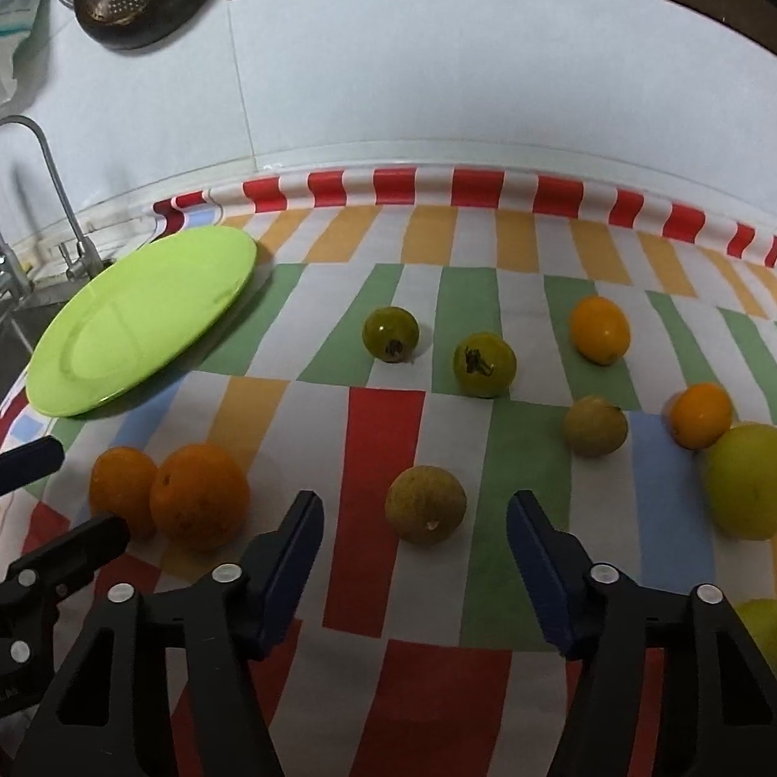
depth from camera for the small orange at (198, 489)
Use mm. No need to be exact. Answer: Somewhere near 116 mm.
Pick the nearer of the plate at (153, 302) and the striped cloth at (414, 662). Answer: The closer one is the striped cloth.
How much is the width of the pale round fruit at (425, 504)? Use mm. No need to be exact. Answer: Probably around 27 mm.
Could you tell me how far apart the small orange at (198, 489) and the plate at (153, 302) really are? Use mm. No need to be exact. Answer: Approximately 215 mm.
